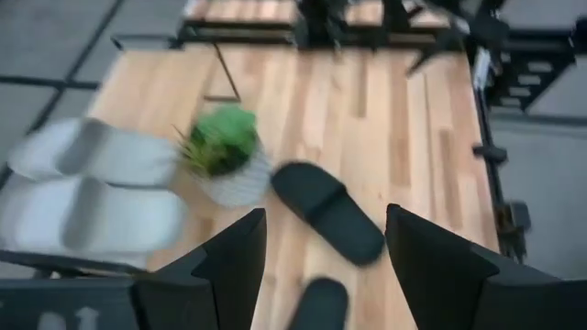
[request] Copying the photo's arrangement of the light grey slide at [74, 216] and the black slide at [308, 189] onto a shelf, which side would the black slide at [308, 189] occupy, right or left?
[reply] right
[request] To separate the light grey slide at [74, 216] from the gripper, is it good advice to move the light grey slide at [74, 216] toward the camera image's left?
[reply] yes
